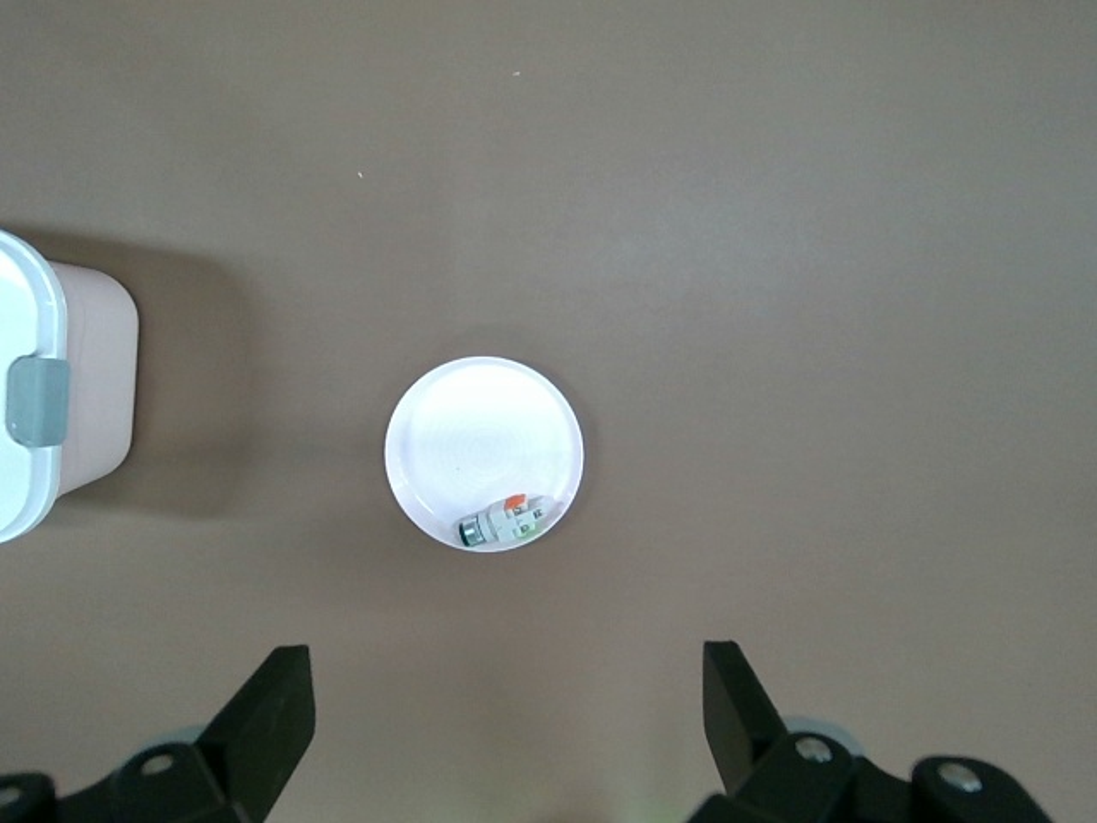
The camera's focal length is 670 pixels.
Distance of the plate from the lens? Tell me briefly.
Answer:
Approximately 624 mm.
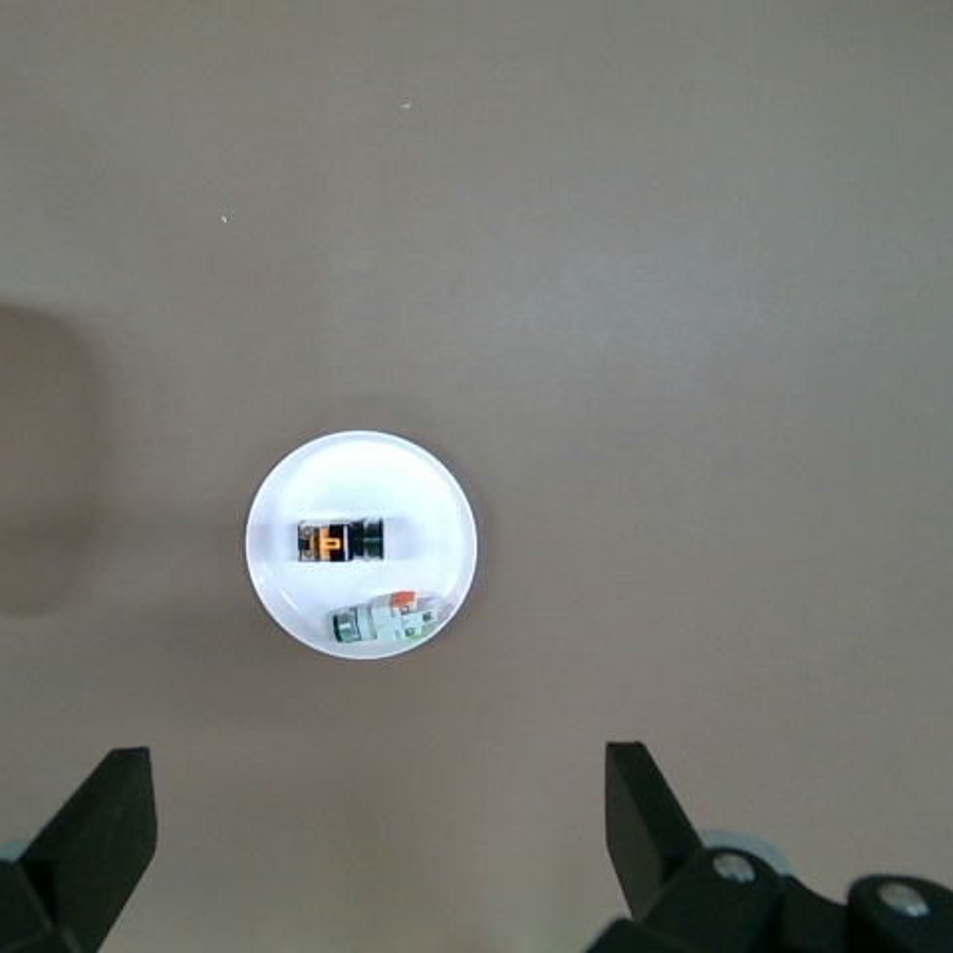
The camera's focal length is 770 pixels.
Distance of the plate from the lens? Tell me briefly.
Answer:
Approximately 616 mm.
